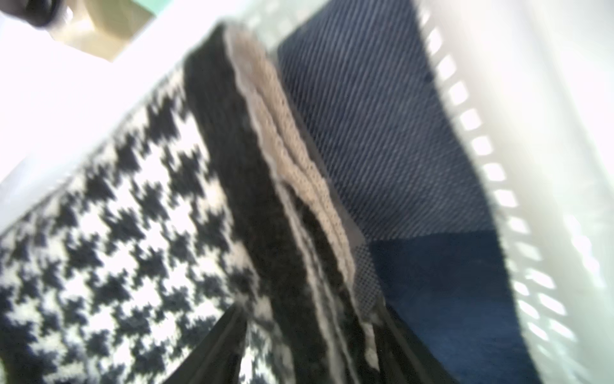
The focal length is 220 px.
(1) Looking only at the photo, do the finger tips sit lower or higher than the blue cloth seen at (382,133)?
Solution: Lower.
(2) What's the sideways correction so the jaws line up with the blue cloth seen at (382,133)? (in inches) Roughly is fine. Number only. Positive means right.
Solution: 1
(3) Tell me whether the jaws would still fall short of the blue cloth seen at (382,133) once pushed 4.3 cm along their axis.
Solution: No.
